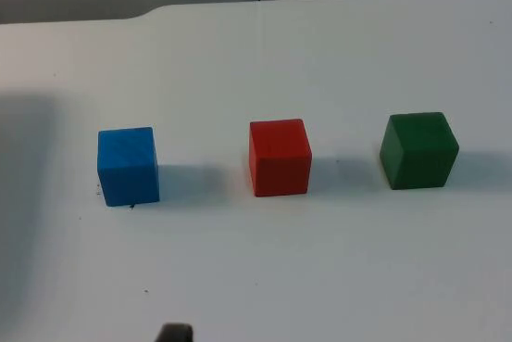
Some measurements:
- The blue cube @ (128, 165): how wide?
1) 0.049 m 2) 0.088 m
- 1
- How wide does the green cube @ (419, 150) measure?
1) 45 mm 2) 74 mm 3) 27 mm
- 2
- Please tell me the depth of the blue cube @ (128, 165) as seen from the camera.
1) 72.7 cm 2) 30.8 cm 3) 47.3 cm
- 3
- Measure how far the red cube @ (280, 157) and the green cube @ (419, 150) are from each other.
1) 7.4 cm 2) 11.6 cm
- 2
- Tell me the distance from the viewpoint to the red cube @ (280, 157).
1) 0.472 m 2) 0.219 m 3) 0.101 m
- 1
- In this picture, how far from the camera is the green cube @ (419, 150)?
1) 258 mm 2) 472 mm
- 2
